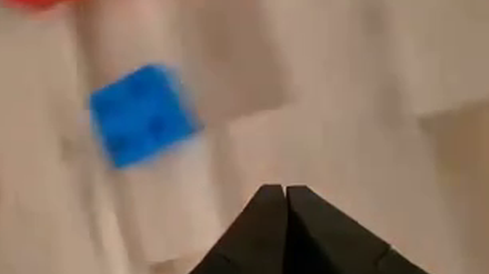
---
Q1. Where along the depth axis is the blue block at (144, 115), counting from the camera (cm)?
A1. 20.6

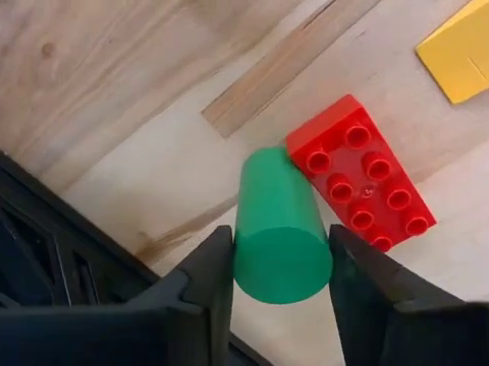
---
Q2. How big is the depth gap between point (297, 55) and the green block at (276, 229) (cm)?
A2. 3.8

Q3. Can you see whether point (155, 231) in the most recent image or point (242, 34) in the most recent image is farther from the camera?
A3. point (155, 231) in the most recent image

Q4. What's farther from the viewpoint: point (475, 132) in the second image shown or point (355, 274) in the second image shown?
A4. point (475, 132) in the second image shown

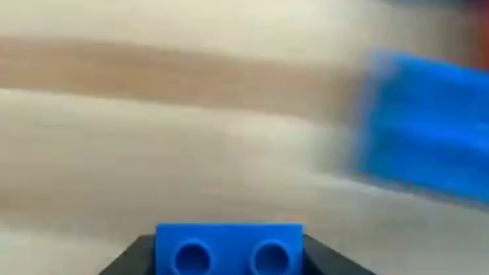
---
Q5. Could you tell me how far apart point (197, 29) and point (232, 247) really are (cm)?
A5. 7.6

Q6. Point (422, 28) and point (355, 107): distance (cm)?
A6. 3.3

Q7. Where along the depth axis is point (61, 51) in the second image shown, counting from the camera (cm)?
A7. 12.7

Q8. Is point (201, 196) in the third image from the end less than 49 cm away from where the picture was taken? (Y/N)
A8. Y.

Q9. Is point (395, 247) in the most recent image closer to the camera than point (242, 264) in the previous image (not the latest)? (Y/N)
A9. N.

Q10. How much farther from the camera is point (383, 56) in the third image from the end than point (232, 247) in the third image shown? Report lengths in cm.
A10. 11.8

